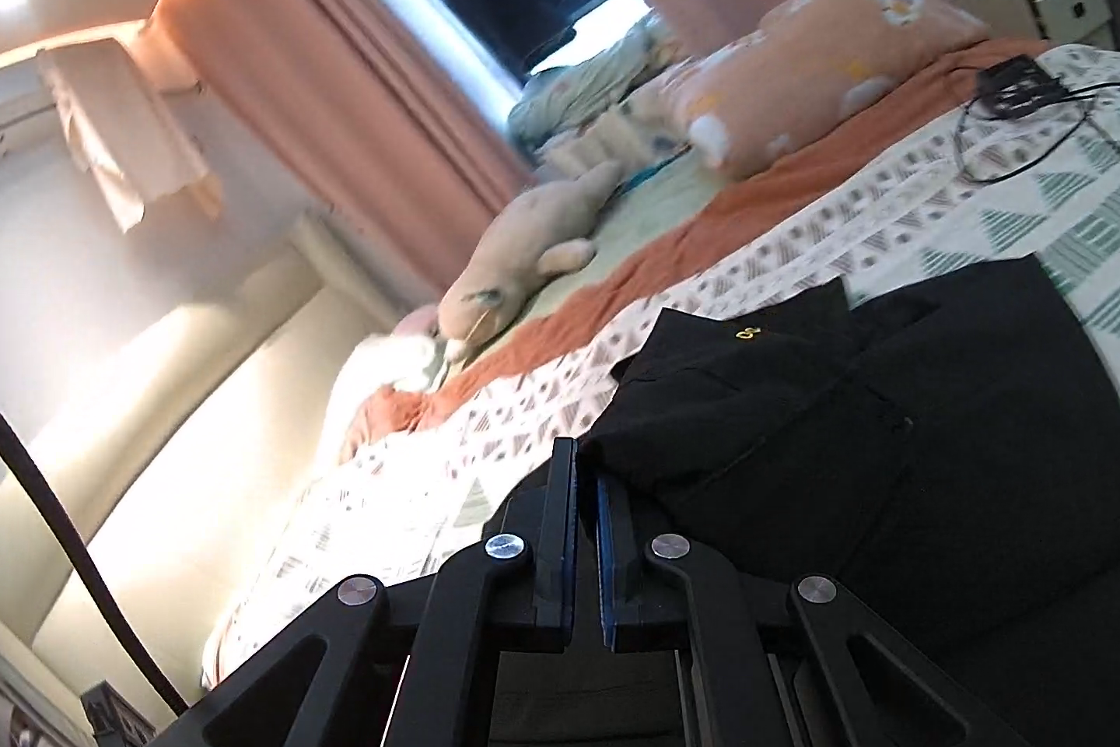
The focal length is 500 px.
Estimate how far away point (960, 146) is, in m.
0.44
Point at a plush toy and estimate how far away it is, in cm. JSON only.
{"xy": [537, 238], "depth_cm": 111.2}
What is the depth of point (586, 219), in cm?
116.7
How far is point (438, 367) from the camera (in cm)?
117.4
